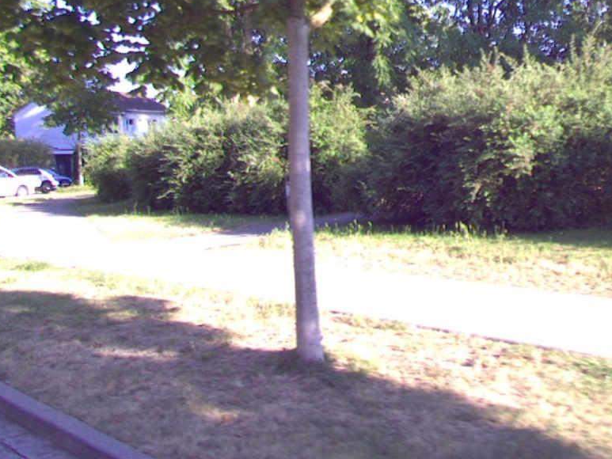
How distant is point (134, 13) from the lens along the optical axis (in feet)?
18.3

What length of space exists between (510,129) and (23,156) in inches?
2168

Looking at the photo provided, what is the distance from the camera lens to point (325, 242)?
41.6 ft

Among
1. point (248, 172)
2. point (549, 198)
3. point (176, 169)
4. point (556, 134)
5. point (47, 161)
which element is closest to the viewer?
point (556, 134)

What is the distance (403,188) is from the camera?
41.2 ft

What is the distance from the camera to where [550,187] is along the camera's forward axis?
10.5 m

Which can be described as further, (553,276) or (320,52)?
(553,276)

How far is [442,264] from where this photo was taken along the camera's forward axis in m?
9.81

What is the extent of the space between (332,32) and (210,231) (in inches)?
427

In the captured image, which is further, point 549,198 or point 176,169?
point 176,169

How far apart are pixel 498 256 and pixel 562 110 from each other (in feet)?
8.10

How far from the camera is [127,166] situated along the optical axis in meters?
23.3

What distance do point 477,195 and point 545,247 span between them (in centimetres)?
141

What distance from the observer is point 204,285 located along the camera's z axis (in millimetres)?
9441

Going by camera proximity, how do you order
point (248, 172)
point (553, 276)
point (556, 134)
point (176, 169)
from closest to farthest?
point (553, 276), point (556, 134), point (248, 172), point (176, 169)

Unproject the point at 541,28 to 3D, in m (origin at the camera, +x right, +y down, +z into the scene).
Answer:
(13.08, -10.79, 41.85)

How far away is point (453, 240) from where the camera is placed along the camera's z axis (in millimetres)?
11575

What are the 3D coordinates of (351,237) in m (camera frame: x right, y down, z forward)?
(0.76, 0.12, 12.67)

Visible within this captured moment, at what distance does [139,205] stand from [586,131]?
13.7m

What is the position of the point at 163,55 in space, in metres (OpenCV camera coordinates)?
(-0.98, -1.19, 5.71)

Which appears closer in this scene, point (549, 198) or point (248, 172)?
point (549, 198)

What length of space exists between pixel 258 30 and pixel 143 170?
14972 mm

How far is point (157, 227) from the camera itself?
18.2m
